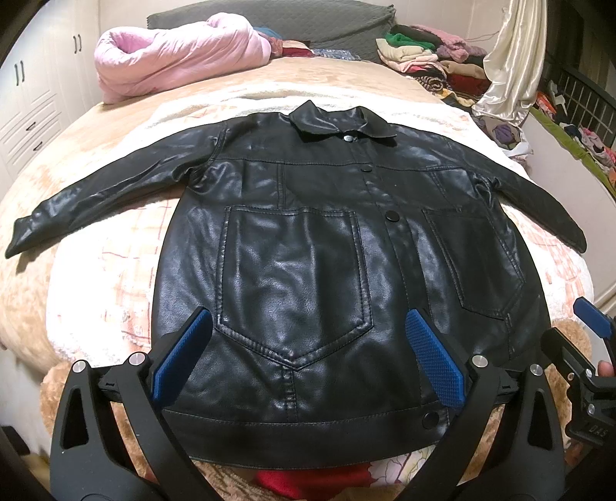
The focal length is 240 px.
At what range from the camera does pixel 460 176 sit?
12.87 inches

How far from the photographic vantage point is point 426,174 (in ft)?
1.106

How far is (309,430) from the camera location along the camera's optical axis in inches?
5.31

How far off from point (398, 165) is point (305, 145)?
0.501 feet

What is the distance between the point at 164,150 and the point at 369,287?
355 mm

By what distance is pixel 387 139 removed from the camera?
0.392 m

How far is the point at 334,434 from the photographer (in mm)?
133

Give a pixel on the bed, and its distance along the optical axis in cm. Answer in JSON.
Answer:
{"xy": [127, 115], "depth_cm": 53.4}

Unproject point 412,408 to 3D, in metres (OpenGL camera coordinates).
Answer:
(0.085, -0.130, -0.147)

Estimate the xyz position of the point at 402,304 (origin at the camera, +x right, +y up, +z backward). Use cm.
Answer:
(8.3, -5.0, -19.5)

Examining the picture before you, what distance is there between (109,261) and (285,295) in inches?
7.73

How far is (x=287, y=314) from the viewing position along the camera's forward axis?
0.596 ft

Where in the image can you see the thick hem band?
[308,431]

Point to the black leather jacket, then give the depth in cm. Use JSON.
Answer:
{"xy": [308, 239], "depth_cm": 21.9}

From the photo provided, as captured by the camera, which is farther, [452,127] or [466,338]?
[452,127]

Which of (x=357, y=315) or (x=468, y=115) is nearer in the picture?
(x=357, y=315)

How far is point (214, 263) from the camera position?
198 millimetres

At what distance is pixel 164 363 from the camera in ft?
0.215

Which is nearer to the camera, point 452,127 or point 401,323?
point 401,323

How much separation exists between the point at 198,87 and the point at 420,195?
0.851 meters
